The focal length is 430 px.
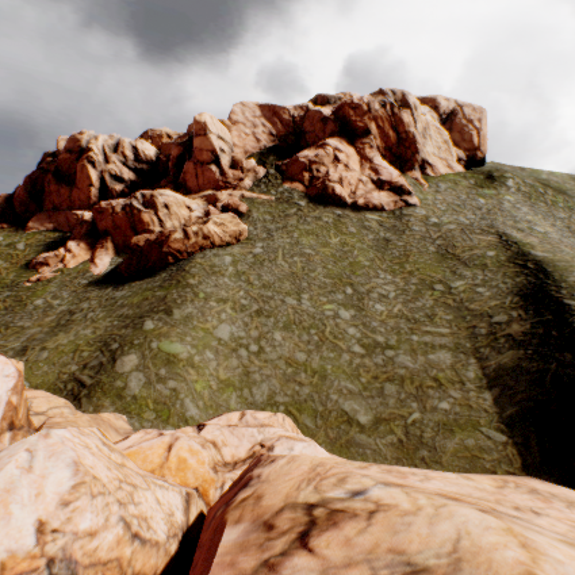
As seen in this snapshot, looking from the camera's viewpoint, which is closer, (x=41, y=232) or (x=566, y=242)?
(x=566, y=242)

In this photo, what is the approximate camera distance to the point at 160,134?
60127mm

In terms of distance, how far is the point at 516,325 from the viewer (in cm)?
2726

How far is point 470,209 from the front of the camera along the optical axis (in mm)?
47899

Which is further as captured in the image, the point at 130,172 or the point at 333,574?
the point at 130,172

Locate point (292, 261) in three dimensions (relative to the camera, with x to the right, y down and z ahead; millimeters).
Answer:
(420, -2158, 36463)

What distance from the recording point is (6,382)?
1024 cm

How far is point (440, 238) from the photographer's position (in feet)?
137

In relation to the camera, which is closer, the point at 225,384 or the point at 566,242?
the point at 225,384

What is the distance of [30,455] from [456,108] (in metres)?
68.6

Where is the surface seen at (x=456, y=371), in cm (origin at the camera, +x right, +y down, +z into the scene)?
(992, 494, 2557)

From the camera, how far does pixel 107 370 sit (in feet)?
77.6

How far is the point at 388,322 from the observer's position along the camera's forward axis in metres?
30.7

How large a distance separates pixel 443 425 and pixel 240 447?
11.5 metres

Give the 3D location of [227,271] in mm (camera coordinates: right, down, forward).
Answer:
(-4693, -1269, 33854)

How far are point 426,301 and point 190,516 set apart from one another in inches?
1028

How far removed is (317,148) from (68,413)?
136ft

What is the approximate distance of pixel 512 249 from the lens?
123 feet

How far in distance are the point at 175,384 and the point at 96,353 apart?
5695 mm

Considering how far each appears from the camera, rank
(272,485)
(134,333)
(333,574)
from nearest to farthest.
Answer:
(333,574)
(272,485)
(134,333)

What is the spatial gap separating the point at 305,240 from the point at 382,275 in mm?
8027

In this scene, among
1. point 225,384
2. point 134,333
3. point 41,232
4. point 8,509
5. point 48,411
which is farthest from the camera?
point 41,232

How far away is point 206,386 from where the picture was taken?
23800 millimetres
